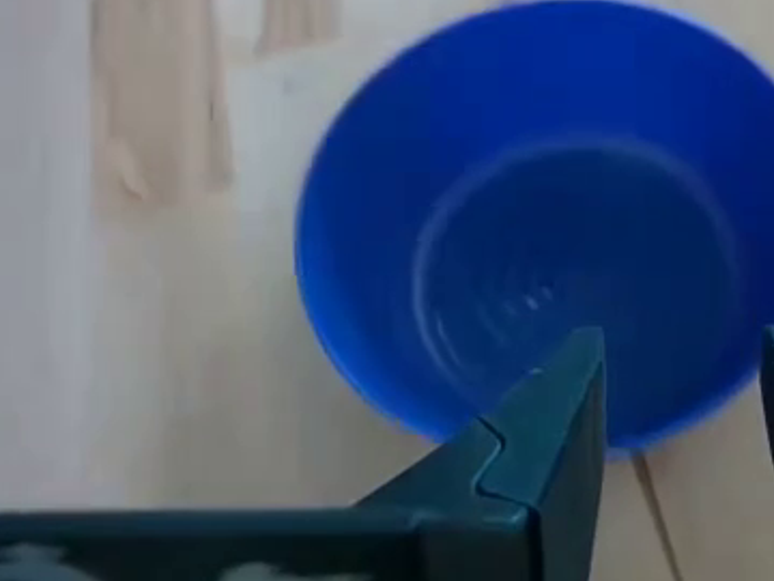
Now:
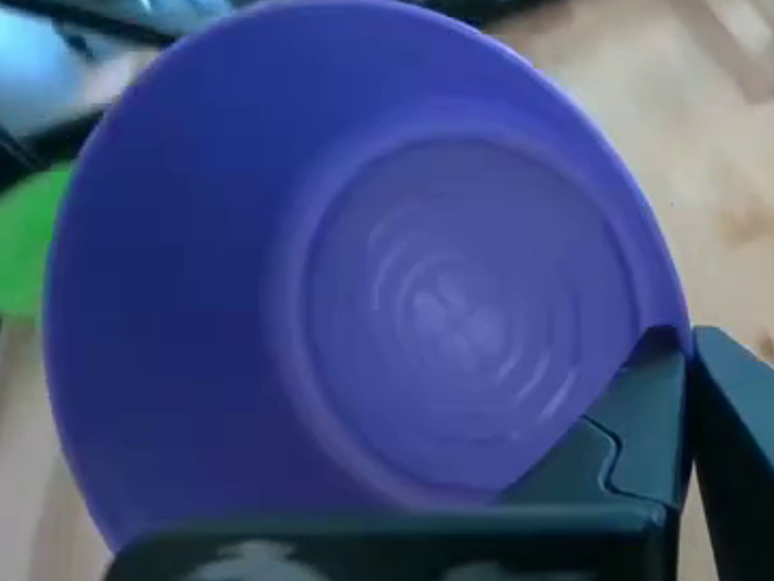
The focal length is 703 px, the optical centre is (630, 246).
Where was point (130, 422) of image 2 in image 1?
moved
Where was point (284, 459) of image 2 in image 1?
moved
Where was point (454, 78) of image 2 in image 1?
moved
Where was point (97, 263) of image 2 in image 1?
moved
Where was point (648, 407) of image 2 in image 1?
on the gripper
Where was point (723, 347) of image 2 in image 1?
on the gripper
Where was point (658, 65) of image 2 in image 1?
out of view
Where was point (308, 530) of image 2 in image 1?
on the gripper
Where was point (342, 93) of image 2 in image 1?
out of view
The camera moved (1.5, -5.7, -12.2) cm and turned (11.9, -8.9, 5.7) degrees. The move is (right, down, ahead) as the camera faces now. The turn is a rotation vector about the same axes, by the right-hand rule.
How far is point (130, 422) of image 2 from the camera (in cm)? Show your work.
In image 1: it moved, so can't triangulate
Depth ≈ 12.7 cm
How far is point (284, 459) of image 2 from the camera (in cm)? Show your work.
In image 1: it moved, so can't triangulate
Depth ≈ 14.2 cm
